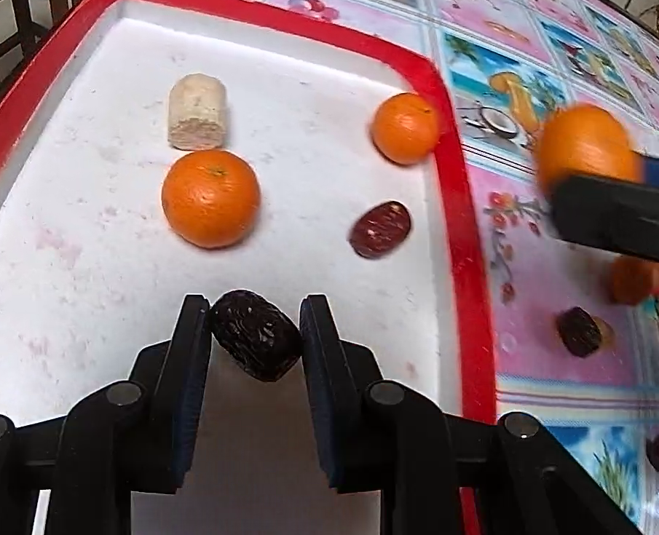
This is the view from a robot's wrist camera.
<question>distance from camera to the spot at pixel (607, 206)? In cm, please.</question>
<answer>Around 10.1 cm.</answer>
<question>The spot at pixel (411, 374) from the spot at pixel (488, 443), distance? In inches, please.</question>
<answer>Around 3.9 in.</answer>
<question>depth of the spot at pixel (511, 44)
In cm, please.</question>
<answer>Around 36.4 cm.</answer>
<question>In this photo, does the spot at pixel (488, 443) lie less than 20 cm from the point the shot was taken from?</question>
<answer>Yes.</answer>
